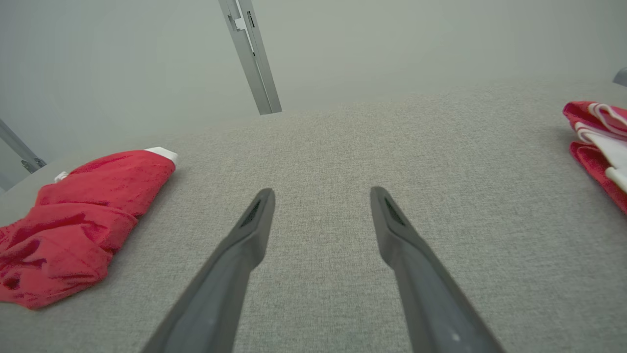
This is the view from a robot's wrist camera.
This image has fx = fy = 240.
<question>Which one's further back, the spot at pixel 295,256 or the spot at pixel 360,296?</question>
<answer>Of the spot at pixel 295,256 and the spot at pixel 360,296, the camera is farther from the spot at pixel 295,256.</answer>
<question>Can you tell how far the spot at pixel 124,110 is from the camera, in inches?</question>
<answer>The range from the camera to the spot at pixel 124,110 is 30.0 in.</answer>
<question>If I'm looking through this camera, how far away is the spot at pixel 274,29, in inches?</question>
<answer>Measured from the camera, the spot at pixel 274,29 is 23.0 in away.</answer>
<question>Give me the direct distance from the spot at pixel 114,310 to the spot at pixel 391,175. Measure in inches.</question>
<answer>The actual distance between the spot at pixel 114,310 and the spot at pixel 391,175 is close to 9.8 in.</answer>
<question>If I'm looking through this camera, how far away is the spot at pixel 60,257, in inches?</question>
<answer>The spot at pixel 60,257 sits 7.0 in from the camera.</answer>
